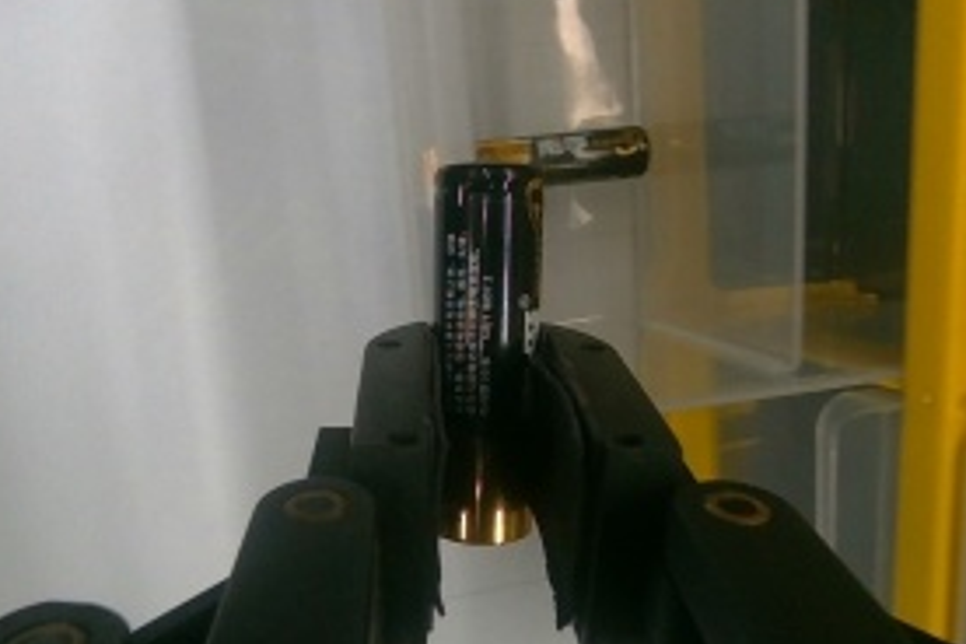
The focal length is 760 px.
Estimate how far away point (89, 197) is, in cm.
22.1
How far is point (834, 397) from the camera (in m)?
0.17
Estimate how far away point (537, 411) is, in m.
0.10
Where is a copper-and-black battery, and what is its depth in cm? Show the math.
Location: (488, 194)
Edges: (488, 166), (488, 540)
Apparent size = 540 - 166 = 374 px
Physical size ≈ 5.1 cm
Distance = focal length · physical size / apparent size = 760 · 5.1 / 374 = 10.4 cm
